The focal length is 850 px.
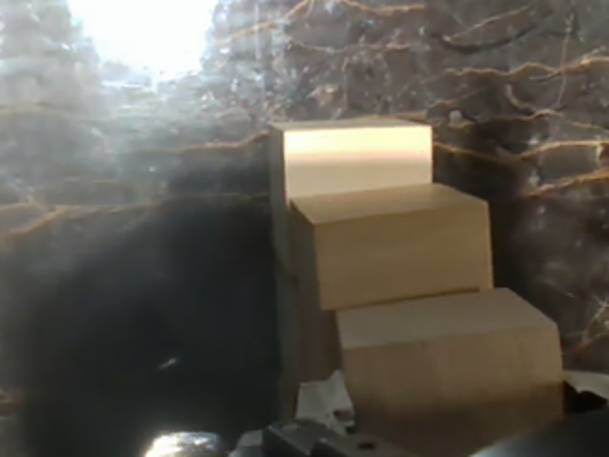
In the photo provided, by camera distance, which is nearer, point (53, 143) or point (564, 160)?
point (53, 143)

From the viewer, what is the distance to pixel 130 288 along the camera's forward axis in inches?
12.76

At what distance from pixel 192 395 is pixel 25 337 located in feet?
0.221

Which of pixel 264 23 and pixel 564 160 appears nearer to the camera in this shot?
pixel 264 23

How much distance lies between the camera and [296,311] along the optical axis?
285 millimetres

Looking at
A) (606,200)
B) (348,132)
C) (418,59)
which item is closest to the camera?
(348,132)

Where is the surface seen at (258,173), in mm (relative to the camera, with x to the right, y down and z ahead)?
(-18, -21, 324)

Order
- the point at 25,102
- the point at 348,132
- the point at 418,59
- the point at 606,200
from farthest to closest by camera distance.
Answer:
the point at 606,200 → the point at 418,59 → the point at 25,102 → the point at 348,132

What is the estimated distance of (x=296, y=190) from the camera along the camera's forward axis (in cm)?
27.5

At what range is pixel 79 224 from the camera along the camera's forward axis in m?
0.317

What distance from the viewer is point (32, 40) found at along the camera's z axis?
0.991 ft

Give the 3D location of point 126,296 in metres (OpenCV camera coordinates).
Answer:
(-0.068, 0.026, 0.324)

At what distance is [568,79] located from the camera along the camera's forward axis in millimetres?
336

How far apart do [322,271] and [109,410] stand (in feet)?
0.458

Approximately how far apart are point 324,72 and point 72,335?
0.138m

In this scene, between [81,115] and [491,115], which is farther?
[491,115]

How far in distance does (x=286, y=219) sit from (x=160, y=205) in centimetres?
6.1

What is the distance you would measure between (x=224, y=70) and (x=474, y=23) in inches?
3.86

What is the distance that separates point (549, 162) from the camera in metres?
0.342

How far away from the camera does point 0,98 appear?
304mm

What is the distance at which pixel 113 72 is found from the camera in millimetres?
309

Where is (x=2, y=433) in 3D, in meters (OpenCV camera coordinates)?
(-0.115, 0.078, 0.327)

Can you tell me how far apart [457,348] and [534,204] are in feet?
0.588
